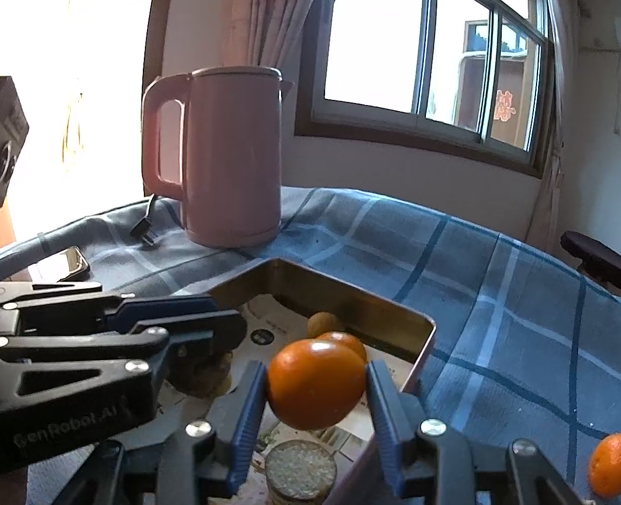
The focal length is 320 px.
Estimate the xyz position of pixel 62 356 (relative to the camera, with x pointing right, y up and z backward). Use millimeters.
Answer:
(-78, -29, -71)

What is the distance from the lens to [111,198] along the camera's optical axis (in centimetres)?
105.5

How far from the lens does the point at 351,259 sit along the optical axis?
0.370 metres

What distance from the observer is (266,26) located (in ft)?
2.656

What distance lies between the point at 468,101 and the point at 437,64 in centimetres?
31.9

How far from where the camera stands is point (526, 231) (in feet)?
6.593

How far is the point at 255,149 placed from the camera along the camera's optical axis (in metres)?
0.367

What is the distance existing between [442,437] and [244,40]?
3.513ft

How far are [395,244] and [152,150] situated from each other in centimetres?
33.2

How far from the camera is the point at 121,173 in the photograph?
1.018 meters

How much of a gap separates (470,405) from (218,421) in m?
0.186

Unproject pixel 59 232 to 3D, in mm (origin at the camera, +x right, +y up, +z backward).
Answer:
(-353, 41, -337)

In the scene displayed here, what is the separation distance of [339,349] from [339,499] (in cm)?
6.1

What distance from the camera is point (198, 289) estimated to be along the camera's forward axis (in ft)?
0.965

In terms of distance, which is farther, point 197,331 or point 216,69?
point 216,69

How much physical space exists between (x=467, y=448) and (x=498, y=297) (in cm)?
29.1

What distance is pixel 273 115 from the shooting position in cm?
36.6

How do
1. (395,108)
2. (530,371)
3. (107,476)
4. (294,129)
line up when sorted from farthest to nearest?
(395,108), (294,129), (530,371), (107,476)

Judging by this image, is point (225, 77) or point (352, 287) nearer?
point (352, 287)

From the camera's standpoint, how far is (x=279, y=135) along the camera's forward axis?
0.391 meters

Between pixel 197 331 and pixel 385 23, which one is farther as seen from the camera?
pixel 385 23

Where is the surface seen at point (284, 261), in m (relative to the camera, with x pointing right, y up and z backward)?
(-0.022, -0.007, -0.265)

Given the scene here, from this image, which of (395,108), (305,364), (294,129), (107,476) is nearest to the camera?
(107,476)
